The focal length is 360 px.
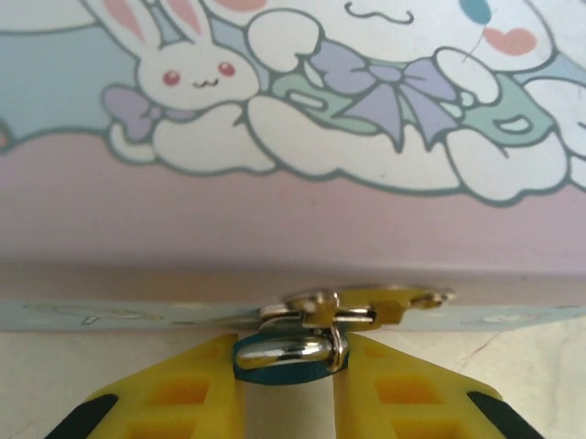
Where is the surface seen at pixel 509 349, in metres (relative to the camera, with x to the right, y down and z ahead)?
(0.078, 0.046, 0.126)

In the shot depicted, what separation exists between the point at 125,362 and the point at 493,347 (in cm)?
12.1

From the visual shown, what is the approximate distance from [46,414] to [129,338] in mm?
27

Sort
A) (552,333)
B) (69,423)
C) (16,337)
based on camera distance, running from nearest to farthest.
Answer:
(69,423), (16,337), (552,333)

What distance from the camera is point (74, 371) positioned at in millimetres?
100

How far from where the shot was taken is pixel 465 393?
6.3cm

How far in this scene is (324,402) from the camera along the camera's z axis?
4.30 inches

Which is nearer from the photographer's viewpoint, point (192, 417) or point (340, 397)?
point (192, 417)

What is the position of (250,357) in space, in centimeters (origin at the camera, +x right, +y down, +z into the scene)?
(-0.7, 2.7, 7.0)

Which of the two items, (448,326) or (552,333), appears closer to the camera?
(448,326)

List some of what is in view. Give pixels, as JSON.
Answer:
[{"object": "clasp", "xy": [357, 305]}, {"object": "tin", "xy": [275, 229]}]

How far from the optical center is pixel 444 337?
0.123 meters

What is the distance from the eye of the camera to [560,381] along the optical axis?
12.5cm

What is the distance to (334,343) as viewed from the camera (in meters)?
0.073

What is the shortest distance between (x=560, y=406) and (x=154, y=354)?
0.136 m

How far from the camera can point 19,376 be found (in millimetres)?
98

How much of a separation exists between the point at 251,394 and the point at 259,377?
0.036 meters

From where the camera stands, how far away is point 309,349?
7.1 cm
